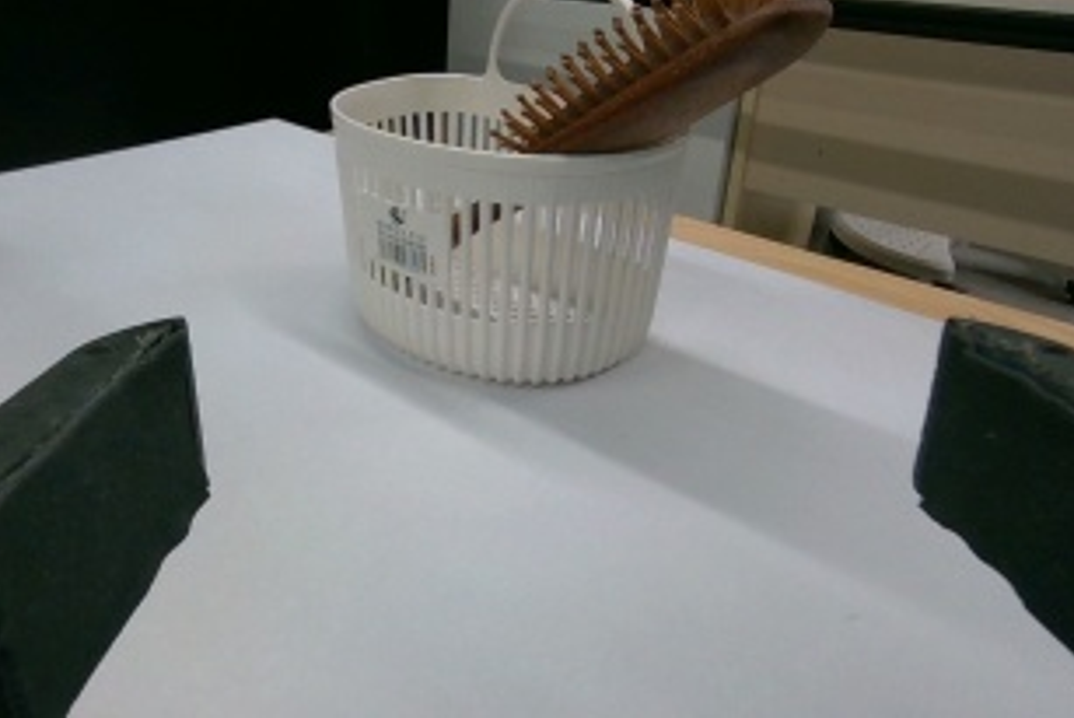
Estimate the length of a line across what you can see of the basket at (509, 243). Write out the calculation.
Physical size: about 13.7 cm
Edges: (345, 202), (678, 161)
Size in pixels = sqrt((678 - 345)^2 + (202 - 161)^2) = 336 px
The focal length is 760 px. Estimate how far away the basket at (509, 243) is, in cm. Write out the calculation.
Depth = focal length * physical size / size in pixels = 760 * 13.7 / 336 = 31.0 cm
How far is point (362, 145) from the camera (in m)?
0.302
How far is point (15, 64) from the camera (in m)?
1.275
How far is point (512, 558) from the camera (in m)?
0.232
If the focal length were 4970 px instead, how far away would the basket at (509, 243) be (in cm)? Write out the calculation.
Depth = focal length * physical size / size in pixels = 4970 * 13.7 / 336 = 202.6 cm
